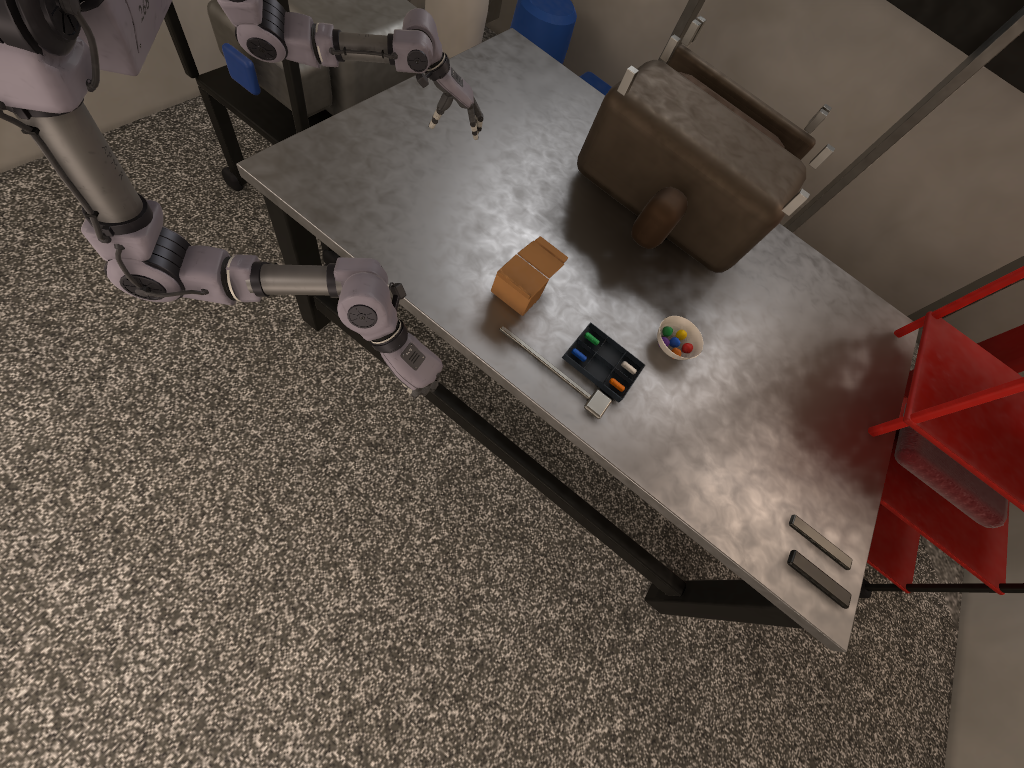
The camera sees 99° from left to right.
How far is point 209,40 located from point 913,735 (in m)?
4.819

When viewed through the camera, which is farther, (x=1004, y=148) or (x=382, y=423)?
(x=1004, y=148)

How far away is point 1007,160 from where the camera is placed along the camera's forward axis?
229.7 cm

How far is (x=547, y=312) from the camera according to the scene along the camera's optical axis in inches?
54.78

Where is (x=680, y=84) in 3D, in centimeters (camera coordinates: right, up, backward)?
(58.3, 103.7, -151.1)

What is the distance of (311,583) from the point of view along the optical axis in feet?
5.349

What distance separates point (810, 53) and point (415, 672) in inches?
144.05

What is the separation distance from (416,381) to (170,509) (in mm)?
1464

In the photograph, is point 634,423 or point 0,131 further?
point 0,131

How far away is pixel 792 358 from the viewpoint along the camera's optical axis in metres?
1.586

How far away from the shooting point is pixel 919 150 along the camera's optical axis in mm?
2466

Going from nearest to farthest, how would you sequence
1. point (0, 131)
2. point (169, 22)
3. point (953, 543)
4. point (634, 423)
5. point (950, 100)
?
point (634, 423) → point (169, 22) → point (953, 543) → point (0, 131) → point (950, 100)

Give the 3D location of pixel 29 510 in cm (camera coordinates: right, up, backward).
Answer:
(-167.0, -43.8, -151.1)

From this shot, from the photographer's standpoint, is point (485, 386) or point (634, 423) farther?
point (485, 386)

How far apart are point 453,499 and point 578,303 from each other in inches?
39.48

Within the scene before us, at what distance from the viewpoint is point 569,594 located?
1845 millimetres

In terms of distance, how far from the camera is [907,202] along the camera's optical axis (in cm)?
265.1

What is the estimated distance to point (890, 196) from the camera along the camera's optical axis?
8.790 feet

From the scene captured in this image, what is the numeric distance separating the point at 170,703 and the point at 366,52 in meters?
1.958

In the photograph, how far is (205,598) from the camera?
153.4cm

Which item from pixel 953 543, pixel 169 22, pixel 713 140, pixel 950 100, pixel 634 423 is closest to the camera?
pixel 634 423

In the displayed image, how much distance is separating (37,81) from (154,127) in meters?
2.584

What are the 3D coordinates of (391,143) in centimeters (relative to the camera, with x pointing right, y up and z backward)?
(-42.0, 83.8, -152.1)
